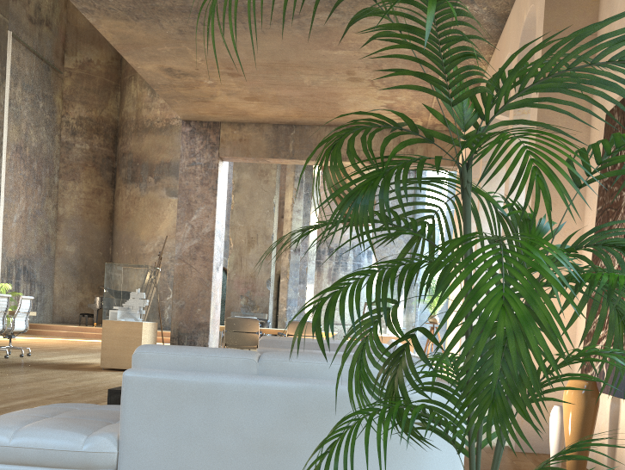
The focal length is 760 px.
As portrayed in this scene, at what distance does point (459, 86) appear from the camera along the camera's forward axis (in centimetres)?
187

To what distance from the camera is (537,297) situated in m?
1.50

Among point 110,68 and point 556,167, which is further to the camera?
point 110,68

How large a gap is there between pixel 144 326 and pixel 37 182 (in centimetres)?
1564

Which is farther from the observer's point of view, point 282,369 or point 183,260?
point 183,260

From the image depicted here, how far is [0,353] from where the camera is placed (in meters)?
13.2

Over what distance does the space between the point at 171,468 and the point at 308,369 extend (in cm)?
66

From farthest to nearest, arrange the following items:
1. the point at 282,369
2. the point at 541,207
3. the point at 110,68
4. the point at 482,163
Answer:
1. the point at 110,68
2. the point at 482,163
3. the point at 541,207
4. the point at 282,369

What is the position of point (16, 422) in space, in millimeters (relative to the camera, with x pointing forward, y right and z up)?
(3069, -1229, -771)

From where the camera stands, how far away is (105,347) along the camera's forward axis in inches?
426

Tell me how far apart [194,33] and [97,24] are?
1.02 meters

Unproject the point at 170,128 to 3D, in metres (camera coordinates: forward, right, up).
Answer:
(26.10, -4.73, 3.48)

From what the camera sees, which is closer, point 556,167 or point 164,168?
point 556,167

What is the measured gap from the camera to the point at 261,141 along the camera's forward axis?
11.9m

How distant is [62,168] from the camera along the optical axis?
26552 millimetres

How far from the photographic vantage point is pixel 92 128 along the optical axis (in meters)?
27.2

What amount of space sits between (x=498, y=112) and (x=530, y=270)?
42 cm

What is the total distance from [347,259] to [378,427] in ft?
77.0

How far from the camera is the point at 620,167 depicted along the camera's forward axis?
15.0ft

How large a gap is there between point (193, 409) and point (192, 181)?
9.28 m

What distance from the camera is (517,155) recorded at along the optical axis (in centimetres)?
171

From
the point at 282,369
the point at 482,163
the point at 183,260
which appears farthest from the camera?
the point at 183,260

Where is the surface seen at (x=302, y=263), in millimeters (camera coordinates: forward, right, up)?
(19687, -267, -751)
